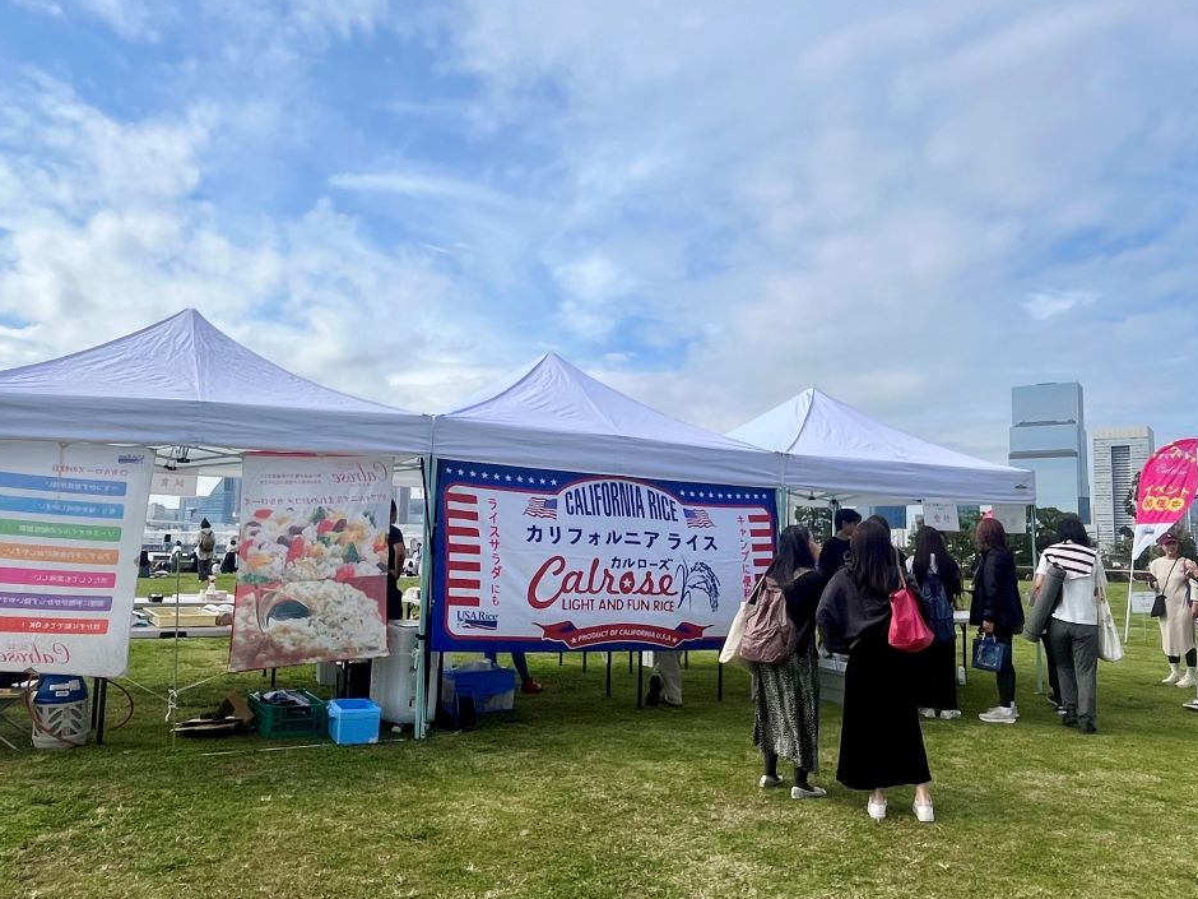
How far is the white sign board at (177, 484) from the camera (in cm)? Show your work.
Edge pixels: (151, 481), (197, 487)
True size ≈ 35.4 cm
Size in the image = √((197 − 151)² + (487 − 481)²) = 46 px
Focal length ≈ 850 px
Distance = focal length × true size / size in the image = 850 × 35.4 / 46 = 654.1 cm
